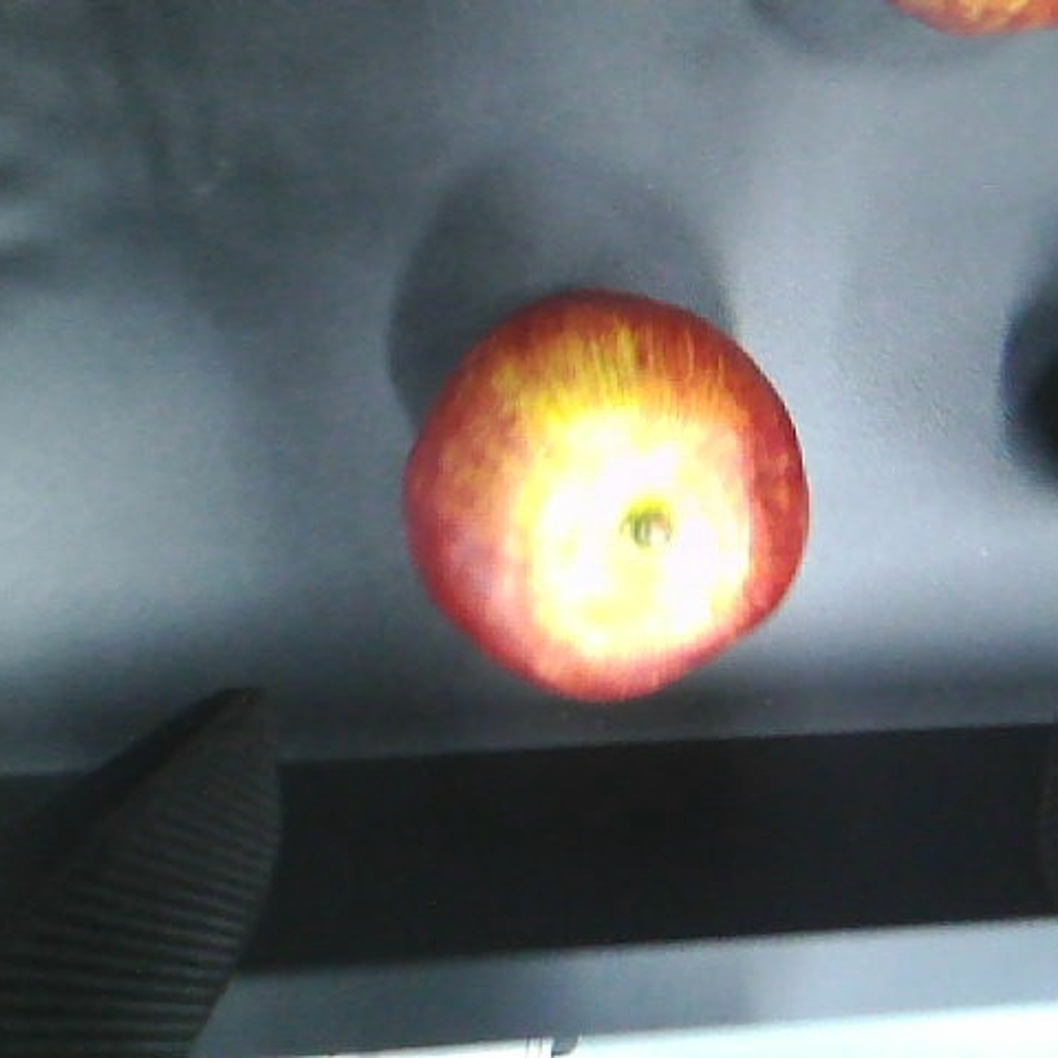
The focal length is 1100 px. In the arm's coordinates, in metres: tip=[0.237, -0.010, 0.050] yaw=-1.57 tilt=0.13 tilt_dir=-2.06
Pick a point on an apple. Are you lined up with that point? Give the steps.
Apple: at (609, 486)
Where the gripper would land: (614, 543)
Error right in the picture ≈ 0.000 m
Error up in the picture ≈ 0.009 m
Picture right, in the arm's axes = (cos(yaw), sin(yaw)) = (cos(-1.57), sin(-1.57)) = (0.001, -1.000)
Picture up, in the arm's axes = (-sin(yaw), cos(yaw)) = (1.000, 0.001)
Move = error right * picture right + error up * picture up = 0.000 * (0.001, -1.000) + 0.009 * (1.000, 0.001) = (0.009, 0.000) m
New position = tip + move = (0.237, -0.010) + (0.009, 0.000) = (0.246, -0.010) m
Length of the move = sqrt(0.009^2 + 0.000^2) = 0.009 m
Lined up (within 0.02 m)? 0.009 < 0.02, so yes
